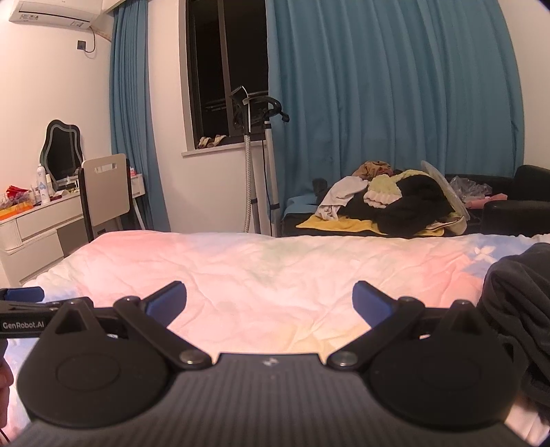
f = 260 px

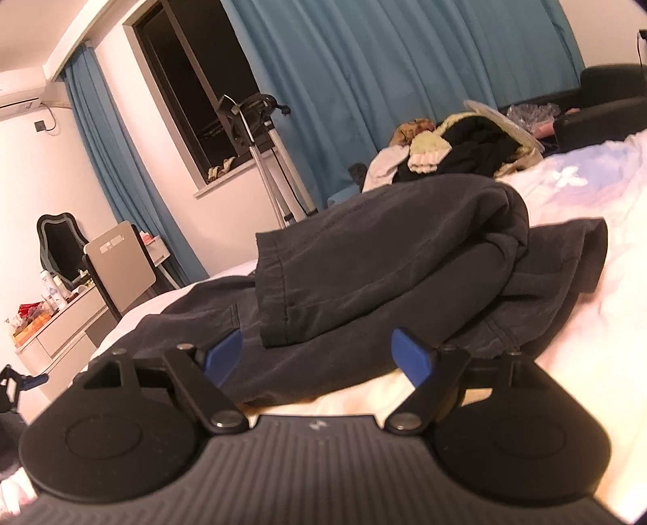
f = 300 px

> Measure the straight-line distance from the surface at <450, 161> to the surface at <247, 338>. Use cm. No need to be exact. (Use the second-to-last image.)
153
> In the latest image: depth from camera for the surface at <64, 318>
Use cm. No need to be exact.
102
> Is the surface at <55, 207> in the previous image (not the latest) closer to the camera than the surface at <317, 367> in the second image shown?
No
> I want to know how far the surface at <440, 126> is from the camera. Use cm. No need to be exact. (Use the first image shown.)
116
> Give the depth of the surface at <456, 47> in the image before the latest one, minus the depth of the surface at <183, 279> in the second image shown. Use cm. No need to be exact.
-98
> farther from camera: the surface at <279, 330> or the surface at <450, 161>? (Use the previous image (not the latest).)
surface at <450, 161>
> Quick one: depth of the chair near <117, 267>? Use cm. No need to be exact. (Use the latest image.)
115
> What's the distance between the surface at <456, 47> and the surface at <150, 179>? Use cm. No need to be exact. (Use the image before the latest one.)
236
